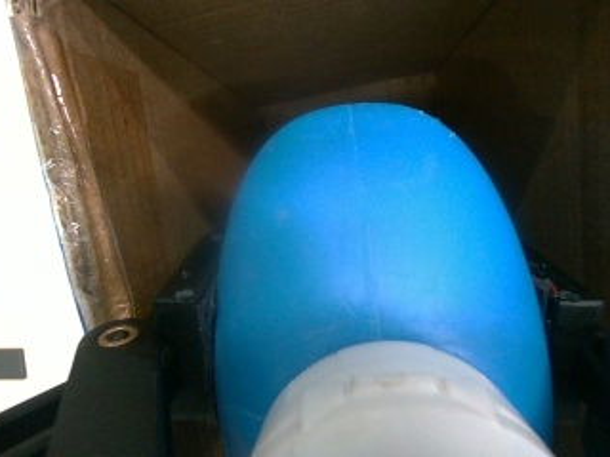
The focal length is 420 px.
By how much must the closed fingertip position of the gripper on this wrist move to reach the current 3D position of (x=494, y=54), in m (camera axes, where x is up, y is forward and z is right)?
(0.060, 0.009, 0.044)

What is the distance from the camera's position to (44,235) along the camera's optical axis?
26.4 centimetres

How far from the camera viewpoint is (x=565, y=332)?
0.071 meters

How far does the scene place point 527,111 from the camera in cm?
10.6

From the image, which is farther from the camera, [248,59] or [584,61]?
[248,59]

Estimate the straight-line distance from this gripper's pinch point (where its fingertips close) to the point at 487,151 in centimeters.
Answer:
6.5

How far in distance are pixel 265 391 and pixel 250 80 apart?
0.116 metres

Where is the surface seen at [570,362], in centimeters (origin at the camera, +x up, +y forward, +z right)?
(-2.4, 7.1, 4.7)

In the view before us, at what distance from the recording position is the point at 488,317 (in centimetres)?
6.6

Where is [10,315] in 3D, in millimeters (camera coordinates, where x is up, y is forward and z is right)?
(-57, 275, -193)

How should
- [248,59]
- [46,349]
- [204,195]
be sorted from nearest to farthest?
[204,195] → [248,59] → [46,349]

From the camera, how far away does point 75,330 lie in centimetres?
27.2

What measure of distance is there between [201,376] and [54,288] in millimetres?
243

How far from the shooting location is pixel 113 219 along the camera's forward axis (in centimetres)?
7.3

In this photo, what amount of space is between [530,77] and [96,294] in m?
0.109

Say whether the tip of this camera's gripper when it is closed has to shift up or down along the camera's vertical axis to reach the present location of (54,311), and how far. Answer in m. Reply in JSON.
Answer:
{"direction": "down", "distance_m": 0.046}

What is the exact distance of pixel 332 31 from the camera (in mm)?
118

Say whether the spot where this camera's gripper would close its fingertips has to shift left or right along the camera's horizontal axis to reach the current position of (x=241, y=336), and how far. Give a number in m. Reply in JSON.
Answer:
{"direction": "left", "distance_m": 0.024}

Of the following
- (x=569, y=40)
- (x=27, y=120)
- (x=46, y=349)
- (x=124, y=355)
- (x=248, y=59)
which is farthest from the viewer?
(x=46, y=349)

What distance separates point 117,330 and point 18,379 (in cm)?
28.2

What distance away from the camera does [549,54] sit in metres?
0.092

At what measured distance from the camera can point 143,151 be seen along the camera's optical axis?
87mm

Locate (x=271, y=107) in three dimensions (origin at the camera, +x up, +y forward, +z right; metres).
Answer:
(0.058, 0.199, -0.016)

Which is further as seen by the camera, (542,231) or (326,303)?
(542,231)

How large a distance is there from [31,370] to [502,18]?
1.079ft
